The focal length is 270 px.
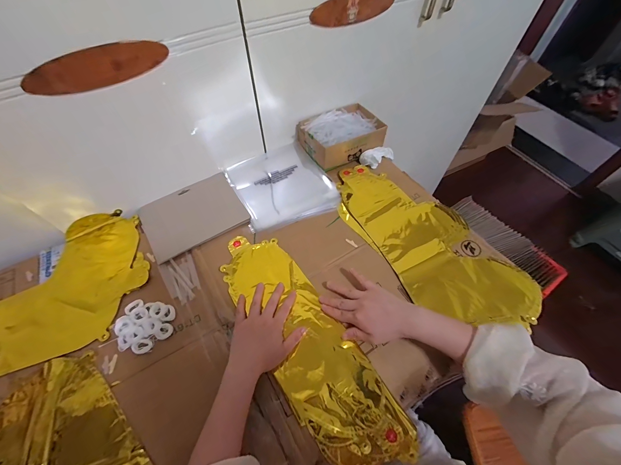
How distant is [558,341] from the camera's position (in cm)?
158.1

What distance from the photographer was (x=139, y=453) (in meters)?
0.36

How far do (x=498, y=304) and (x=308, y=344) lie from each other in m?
0.34

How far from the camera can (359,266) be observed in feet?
1.70

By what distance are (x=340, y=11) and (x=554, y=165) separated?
2.20 metres

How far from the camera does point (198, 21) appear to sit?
0.58 meters

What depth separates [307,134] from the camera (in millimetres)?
633

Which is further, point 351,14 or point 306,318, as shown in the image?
point 351,14

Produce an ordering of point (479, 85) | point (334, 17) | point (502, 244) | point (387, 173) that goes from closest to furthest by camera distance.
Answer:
point (334, 17), point (387, 173), point (502, 244), point (479, 85)

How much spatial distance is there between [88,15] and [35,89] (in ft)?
0.87

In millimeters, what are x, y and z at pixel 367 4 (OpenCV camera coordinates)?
(114, -457, 533)

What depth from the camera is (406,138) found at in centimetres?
139.6

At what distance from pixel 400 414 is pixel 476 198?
207.1 centimetres

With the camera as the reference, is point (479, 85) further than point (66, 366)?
Yes

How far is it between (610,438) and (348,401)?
0.27 m

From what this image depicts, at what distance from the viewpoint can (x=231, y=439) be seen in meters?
0.34

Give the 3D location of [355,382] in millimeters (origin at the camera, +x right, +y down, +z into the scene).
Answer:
(68, 230, 407)

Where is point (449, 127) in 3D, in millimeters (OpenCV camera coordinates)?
(651, -495, 1249)

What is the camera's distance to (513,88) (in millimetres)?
1359

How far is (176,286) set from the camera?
48.4 cm

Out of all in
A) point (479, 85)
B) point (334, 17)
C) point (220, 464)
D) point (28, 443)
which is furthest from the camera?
point (479, 85)

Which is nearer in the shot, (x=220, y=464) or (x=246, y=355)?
(x=220, y=464)

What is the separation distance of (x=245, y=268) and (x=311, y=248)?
0.14 m
